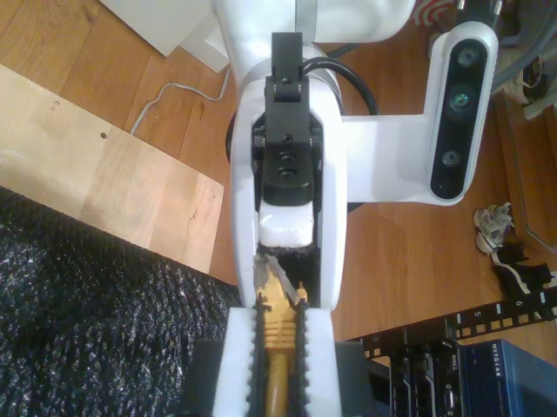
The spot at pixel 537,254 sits 3.0 meters from the camera.
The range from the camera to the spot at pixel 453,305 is 2.5 meters.
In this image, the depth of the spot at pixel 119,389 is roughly 0.2 meters.
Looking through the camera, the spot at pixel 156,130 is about 1.7 meters away.
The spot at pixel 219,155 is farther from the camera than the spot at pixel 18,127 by 1.3 meters.
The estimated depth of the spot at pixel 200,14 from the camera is 1.7 meters.
